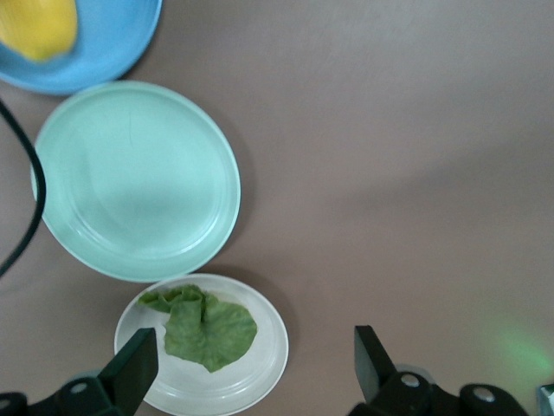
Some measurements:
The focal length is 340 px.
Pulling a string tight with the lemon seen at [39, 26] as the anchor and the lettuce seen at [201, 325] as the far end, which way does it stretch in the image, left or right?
right
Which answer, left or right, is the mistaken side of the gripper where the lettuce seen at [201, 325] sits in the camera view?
right
